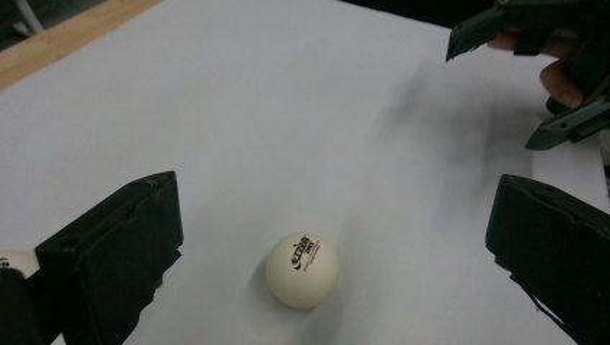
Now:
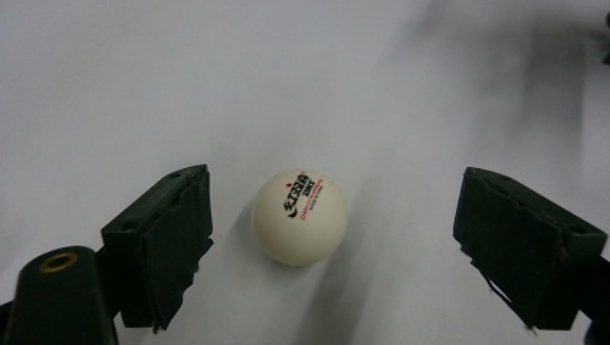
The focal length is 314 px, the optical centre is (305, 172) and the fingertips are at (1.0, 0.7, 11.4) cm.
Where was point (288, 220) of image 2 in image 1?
[294, 272]
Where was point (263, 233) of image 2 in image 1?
[275, 282]
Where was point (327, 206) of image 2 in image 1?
[323, 261]
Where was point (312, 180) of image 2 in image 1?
[312, 241]
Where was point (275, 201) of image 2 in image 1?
[284, 257]
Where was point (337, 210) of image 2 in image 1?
[331, 264]
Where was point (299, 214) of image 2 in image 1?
[302, 267]
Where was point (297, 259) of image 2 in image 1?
[300, 302]
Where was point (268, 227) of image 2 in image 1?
[278, 277]
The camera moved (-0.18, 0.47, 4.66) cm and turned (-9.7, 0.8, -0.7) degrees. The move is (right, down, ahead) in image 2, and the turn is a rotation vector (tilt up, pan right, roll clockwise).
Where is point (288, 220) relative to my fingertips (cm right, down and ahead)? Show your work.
Same point in image 1: (294, 272)
Lens distortion: small
Without the rotation = (294, 272) rotated by (9.7, -0.8, 0.7) degrees = (289, 216)
Shift in y = 216 - 220 = -4 px, too small to triangulate
Estimated depth ~ 11.4 cm
Right of the camera = (x - centre x) * depth / focal length = (288 - 305) * 11.4 / 314 = -0.6 cm
Down from the camera = (y - centre y) * depth / focal length = (220 - 172) * 11.4 / 314 = 1.7 cm
Offset = (right, down, depth) - fingertips = (-0.6, 1.7, 11.4) - (1.0, 0.7, 11.4) = (-1.6, 1.0, 0.0) cm
Between the fingers? yes
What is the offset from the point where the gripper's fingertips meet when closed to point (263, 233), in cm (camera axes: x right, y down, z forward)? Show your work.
Same point in image 1: (275, 282)
Lens distortion: small
Without the rotation = (275, 282) rotated by (9.7, -0.8, 0.7) degrees = (271, 225)
Shift in x = 271 - 263 = 8 px, too small to triangulate
Estimated depth ~ 12.0 cm
Right of the camera = (x - centre x) * depth / focal length = (263 - 305) * 12.0 / 314 = -1.6 cm
Down from the camera = (y - centre y) * depth / focal length = (233 - 172) * 12.0 / 314 = 2.3 cm
Offset = (right, down, depth) - fingertips = (-1.6, 2.3, 12.0) - (1.0, 0.7, 11.4) = (-2.6, 1.6, 0.6) cm
Between the fingers? maybe
